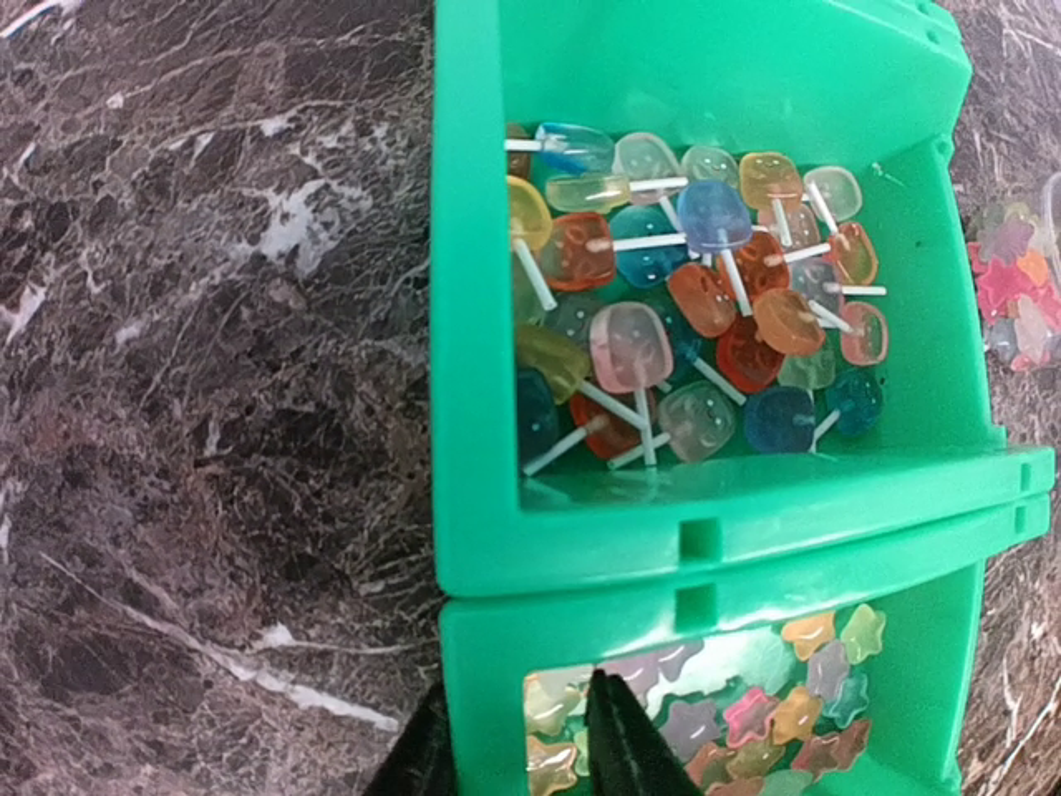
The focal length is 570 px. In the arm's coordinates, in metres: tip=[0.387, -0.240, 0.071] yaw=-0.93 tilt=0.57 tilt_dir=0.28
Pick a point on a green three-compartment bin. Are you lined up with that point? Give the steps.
Green three-compartment bin: pixel (572, 564)
Spot straight below the gripper: (484, 622)
Offset right in the picture ≈ 0.001 m
Offset up in the picture ≈ 0.031 m
Picture right, in the arm's axes = (cos(yaw), sin(yaw)) = (cos(-0.93), sin(-0.93)) = (0.598, -0.802)
Picture up, in the arm's axes = (-sin(yaw), cos(yaw)) = (0.802, 0.598)
Move = offset right × picture right + offset up × picture up = 0.001 × (0.598, -0.802) + 0.031 × (0.802, 0.598) = (0.025, 0.018) m
Target = tip + move = (0.387, -0.240) + (0.025, 0.018) = (0.412, -0.222) m
Length of the move = √(0.025² + 0.018²) = 0.031 m
Lined up (within 0.02 m)? 0.031 ≥ 0.02, so no
